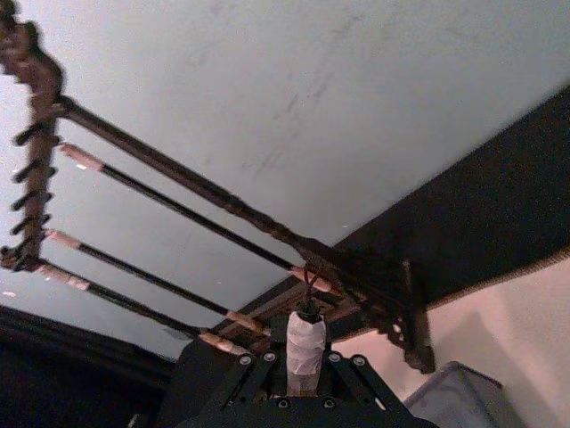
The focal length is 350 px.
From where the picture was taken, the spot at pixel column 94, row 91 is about 387 millimetres away.
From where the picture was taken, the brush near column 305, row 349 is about 136 millimetres away.
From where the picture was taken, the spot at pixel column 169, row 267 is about 658 millimetres away.
